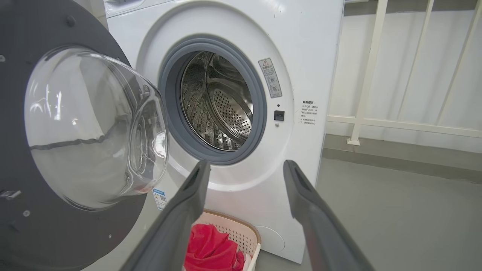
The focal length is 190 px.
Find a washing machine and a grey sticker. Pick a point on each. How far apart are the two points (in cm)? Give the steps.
Washing machine: pixel (235, 57), depth ≈ 40.8 cm
Grey sticker: pixel (266, 66), depth ≈ 38.8 cm
Difference in the image plane ≈ 7.3 cm
Depth difference = 40.8 - 38.8 = 2.0 cm
Straight-line distance = √(difference in the image plane² + depth difference²) = √(7.3² + 2.0²) = 7.6 cm
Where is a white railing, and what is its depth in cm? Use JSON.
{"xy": [357, 119], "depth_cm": 114.7}
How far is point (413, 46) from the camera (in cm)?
99.8
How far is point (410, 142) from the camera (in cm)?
119.2
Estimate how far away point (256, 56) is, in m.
0.389
